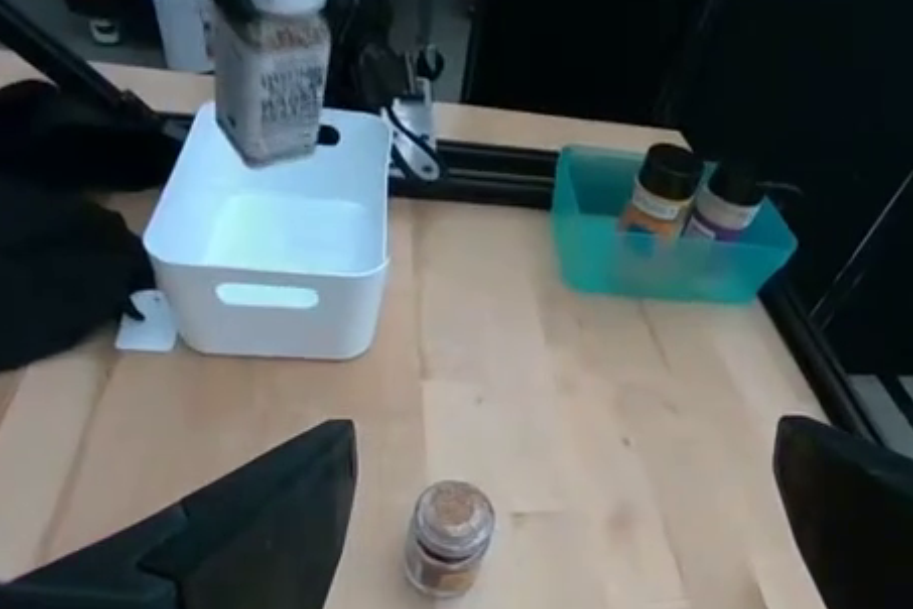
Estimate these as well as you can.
What tool-frame translation puts the tip on the jar near (x=450, y=527)? Report lengths in mm.
Answer: Left 36 millimetres / down 133 millimetres / forward 156 millimetres.
What tool-frame translation puts the tip on the black lid near (x=670, y=170)? Report lengths in mm.
Answer: Right 111 millimetres / up 2 millimetres / forward 398 millimetres.
